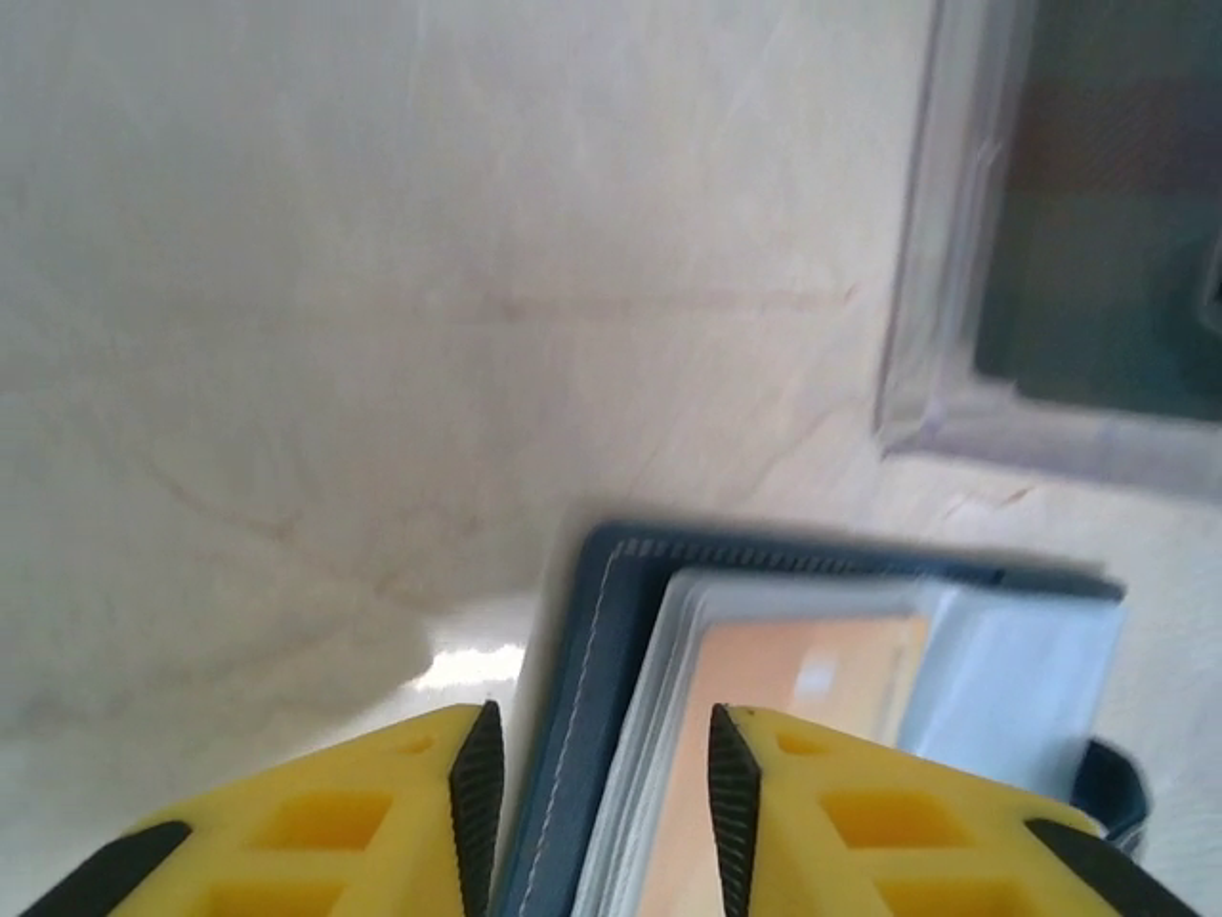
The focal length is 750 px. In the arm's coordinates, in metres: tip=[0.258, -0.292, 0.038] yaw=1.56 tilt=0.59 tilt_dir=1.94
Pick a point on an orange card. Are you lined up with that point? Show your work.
Orange card: at (802, 688)
Where the gripper would land: (527, 667)
Error right in the picture ≈ 0.045 m
Error up in the picture ≈ -0.012 m
Picture right, in the arm's axes = (cos(yaw), sin(yaw)) = (cos(1.56), sin(1.56)) = (0.011, 1.000)
Picture up, in the arm's axes = (-sin(yaw), cos(yaw)) = (-1.000, 0.011)
Move = error right · picture right + error up · picture up = 0.045 · (0.011, 1.000) + (-0.012) · (-1.000, 0.011) = (0.012, 0.045) m
Target = tip + move = (0.258, -0.292) + (0.012, 0.045) = (0.270, -0.247) m
Length of the move = √(0.012² + 0.045²) = 0.047 m
Lined up (within 0.02 m)? 0.047 ≥ 0.02, so no
